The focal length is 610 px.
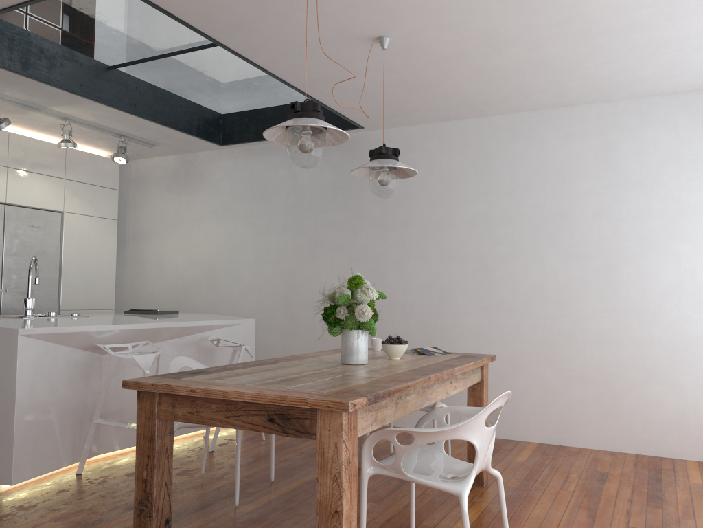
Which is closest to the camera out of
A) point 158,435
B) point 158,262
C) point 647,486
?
point 158,435

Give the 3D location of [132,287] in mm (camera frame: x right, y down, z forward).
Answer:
(-2327, 251, 6460)

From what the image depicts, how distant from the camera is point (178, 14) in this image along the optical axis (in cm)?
315

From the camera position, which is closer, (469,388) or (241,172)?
(469,388)

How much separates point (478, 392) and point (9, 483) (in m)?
2.57

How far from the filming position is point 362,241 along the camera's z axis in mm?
5266

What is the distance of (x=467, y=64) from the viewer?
3770mm

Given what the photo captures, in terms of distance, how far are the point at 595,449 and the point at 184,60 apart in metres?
4.12

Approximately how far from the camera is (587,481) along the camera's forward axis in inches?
140

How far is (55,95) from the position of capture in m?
4.46

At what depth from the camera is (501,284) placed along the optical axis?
470 cm

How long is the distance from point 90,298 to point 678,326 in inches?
201

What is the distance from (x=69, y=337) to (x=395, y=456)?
2220 mm

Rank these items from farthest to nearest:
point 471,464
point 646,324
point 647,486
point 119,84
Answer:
point 119,84, point 646,324, point 647,486, point 471,464

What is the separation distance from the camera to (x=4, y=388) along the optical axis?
10.6 ft

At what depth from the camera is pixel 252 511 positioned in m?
3.00

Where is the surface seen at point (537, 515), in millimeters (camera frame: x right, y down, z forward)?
(910, 1233, 2984)

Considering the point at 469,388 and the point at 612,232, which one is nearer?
the point at 469,388

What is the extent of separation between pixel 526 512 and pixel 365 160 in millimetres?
3198

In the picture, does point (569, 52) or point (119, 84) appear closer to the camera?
point (569, 52)

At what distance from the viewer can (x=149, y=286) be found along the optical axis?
6.35 metres

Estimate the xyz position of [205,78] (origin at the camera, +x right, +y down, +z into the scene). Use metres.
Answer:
(-1.17, -1.50, 4.90)

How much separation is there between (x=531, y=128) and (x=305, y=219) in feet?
6.89
